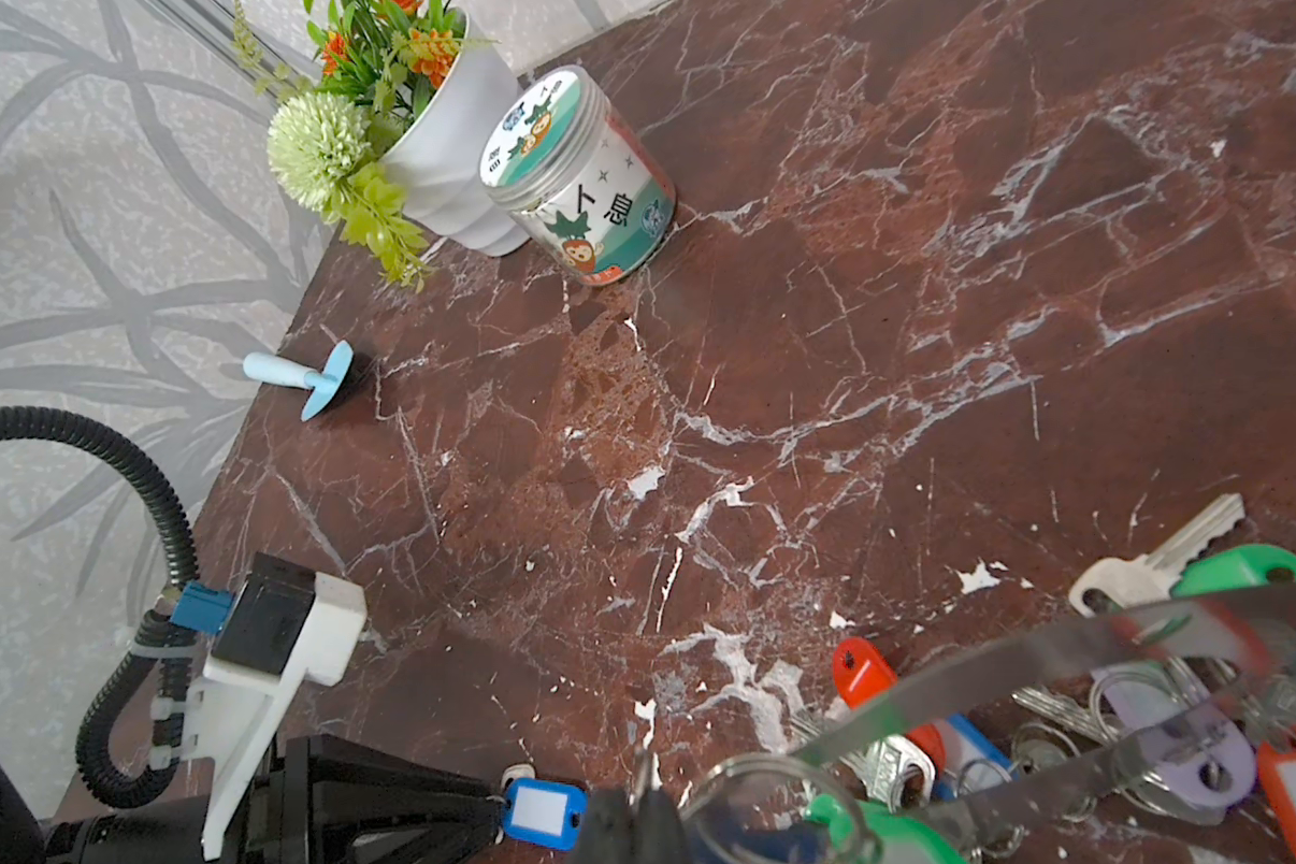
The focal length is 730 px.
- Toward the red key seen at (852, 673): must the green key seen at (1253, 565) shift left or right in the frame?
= left
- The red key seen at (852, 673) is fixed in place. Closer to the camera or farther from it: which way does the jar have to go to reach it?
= closer
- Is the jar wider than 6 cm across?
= Yes
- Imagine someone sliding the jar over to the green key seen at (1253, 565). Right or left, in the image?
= right
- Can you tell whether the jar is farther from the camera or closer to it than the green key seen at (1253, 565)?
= farther
